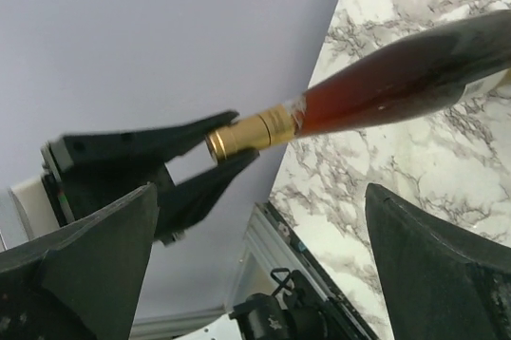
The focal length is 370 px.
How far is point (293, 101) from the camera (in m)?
0.295
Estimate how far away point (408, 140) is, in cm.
49.0
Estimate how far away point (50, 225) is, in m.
0.216
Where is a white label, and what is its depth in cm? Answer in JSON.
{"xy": [479, 87], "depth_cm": 33.7}
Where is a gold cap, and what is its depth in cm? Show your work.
Pixel: (268, 128)
Opposite edges: (209, 151), (292, 119)
Size in the image = √((292 - 209)² + (151 - 119)²) = 89 px
True size ≈ 6.7 cm
Depth = focal length · true size / size in the image = 370 · 6.7 / 89 = 27.9 cm
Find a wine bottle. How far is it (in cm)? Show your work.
Pixel: (444, 66)
Opposite edges: (363, 58), (385, 123)
Size in the image = √((385 - 363)² + (123 - 58)²) = 69 px
True size ≈ 5.8 cm
Depth = focal length · true size / size in the image = 370 · 5.8 / 69 = 31.1 cm
